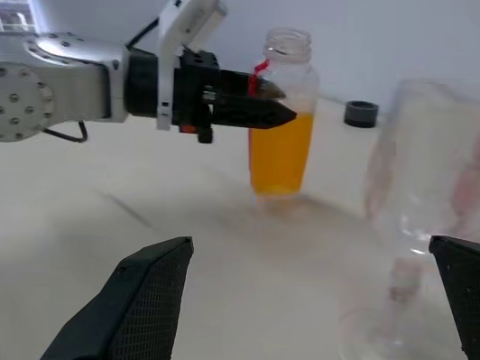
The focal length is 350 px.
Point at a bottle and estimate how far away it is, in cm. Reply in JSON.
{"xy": [265, 148], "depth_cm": 34.8}
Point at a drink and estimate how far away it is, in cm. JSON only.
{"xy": [275, 177], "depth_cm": 36.7}
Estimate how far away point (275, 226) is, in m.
0.361
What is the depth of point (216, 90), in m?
0.292
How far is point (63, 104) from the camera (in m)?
0.263
